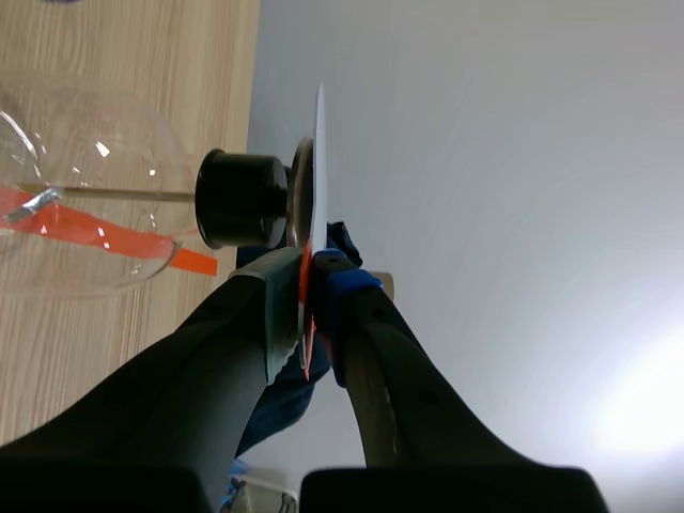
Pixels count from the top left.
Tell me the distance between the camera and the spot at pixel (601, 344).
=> The camera sees the spot at pixel (601, 344) at a depth of 50.9 inches.
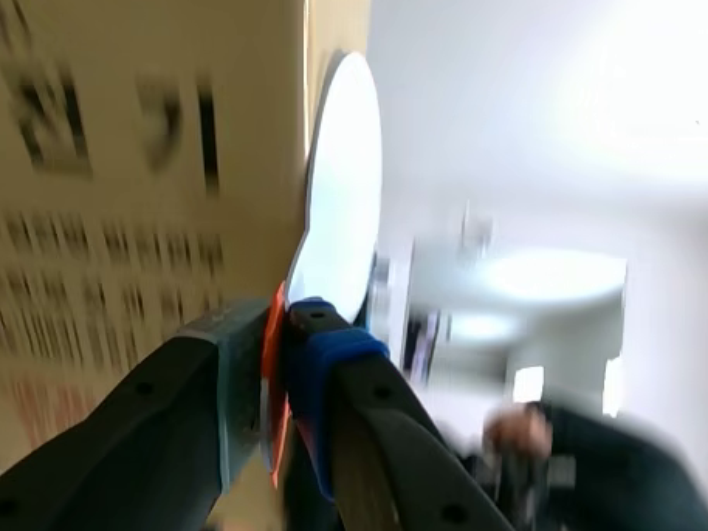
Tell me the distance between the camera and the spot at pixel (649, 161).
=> The camera sees the spot at pixel (649, 161) at a depth of 82.4 inches.
